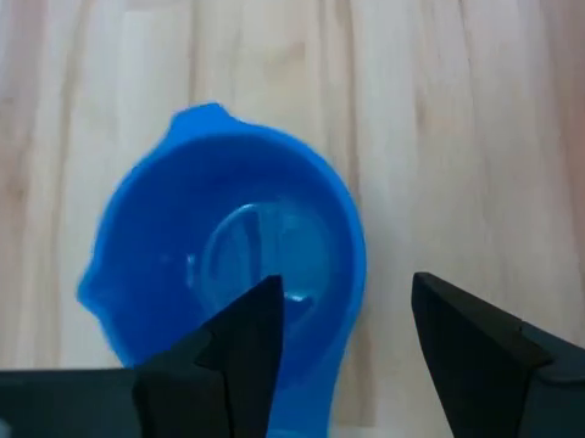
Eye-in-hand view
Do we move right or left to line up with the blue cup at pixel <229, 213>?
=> Left.
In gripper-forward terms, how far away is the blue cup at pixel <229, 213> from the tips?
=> Around 47 mm.
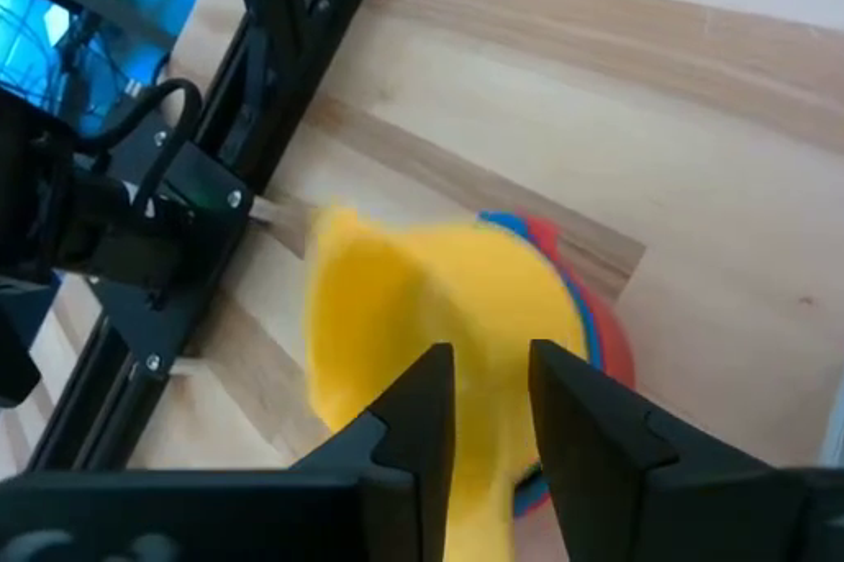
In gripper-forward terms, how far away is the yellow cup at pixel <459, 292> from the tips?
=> Around 24 mm.
